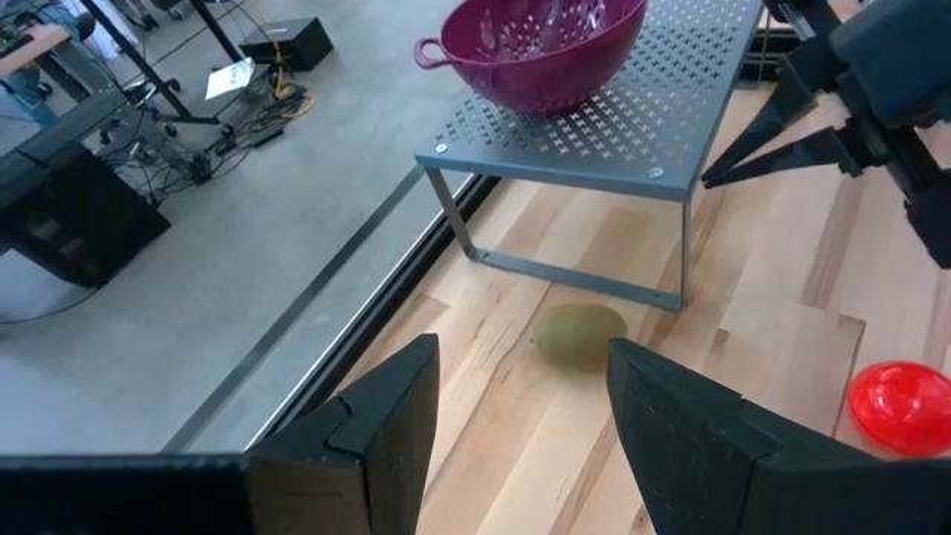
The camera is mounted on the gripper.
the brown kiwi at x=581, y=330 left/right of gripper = right
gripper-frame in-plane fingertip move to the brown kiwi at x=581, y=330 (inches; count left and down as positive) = [-2.5, 4.2]
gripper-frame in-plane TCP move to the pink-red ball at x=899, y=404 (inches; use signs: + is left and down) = [-9.0, 4.3]
